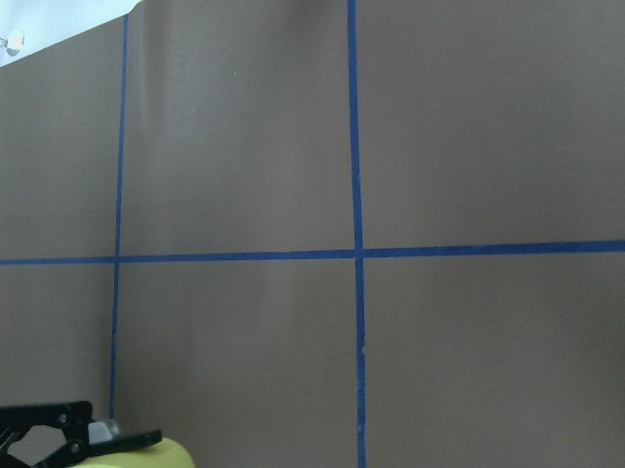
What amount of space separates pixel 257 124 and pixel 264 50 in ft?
0.32

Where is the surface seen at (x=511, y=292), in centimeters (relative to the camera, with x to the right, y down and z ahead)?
(18.2, 5.6, 41.3)

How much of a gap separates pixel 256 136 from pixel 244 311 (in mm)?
221

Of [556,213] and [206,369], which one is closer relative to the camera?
[556,213]

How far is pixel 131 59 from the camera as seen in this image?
2.310 ft

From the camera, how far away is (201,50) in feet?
2.07

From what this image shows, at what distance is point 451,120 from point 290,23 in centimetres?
24.7

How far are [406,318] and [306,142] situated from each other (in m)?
0.23

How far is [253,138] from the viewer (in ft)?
1.88

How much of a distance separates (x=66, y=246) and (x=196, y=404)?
1.190ft

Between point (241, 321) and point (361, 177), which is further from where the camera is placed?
point (241, 321)

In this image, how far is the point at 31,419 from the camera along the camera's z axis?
27.1cm

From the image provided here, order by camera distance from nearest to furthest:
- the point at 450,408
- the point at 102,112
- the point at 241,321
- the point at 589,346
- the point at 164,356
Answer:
the point at 589,346 < the point at 450,408 < the point at 241,321 < the point at 164,356 < the point at 102,112

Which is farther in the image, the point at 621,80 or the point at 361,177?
the point at 361,177

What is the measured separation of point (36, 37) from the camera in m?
0.90

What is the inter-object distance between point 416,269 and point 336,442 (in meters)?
0.21

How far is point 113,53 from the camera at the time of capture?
727 mm

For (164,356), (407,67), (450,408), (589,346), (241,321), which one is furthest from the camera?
(164,356)

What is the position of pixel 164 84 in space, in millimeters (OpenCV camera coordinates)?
(-218, -218, 662)

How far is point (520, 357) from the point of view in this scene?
1.329 ft

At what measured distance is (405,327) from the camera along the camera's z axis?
1.501 feet

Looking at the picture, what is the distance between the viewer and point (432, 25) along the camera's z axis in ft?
1.54

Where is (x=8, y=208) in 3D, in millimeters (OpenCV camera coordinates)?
(-568, -45, 839)
